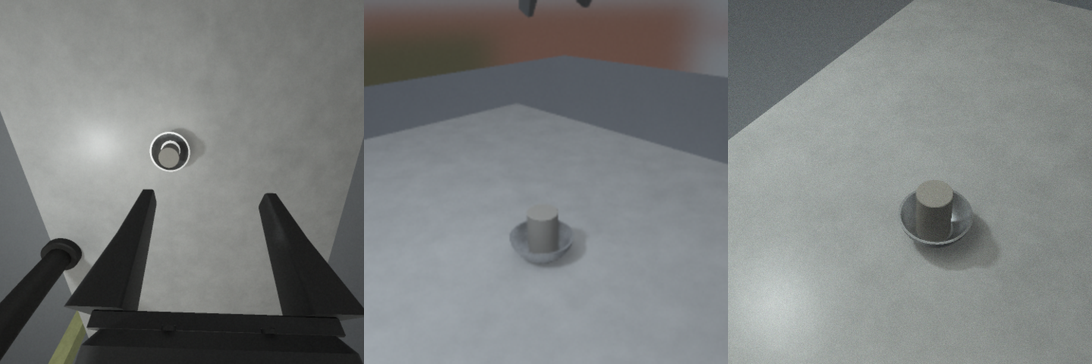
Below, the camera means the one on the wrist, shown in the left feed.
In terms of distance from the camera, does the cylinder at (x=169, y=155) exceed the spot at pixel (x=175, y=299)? No.
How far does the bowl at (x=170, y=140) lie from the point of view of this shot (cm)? 38.5 cm.
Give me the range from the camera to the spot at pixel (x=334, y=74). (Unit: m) 0.344 m.
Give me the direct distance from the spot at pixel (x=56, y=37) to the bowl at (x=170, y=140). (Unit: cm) 26.3 cm.
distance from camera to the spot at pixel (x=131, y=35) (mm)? 327 mm.
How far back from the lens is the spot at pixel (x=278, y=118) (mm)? 374 mm.
